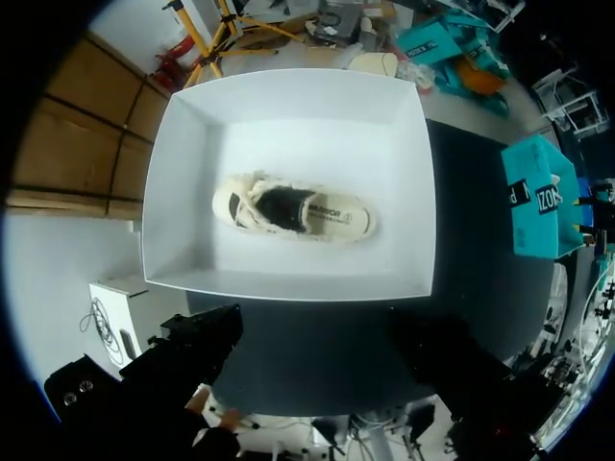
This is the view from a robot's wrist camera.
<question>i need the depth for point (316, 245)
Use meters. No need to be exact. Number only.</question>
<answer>0.34</answer>
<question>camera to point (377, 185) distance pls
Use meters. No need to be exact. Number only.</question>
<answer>0.34</answer>
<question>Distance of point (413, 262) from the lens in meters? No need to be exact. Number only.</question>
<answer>0.25</answer>
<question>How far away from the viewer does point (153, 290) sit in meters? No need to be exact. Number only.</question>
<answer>1.07</answer>
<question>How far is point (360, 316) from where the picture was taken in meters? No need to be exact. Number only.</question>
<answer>0.35</answer>
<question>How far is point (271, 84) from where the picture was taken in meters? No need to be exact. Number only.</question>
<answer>0.24</answer>
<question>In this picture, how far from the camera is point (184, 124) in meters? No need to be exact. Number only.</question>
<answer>0.26</answer>
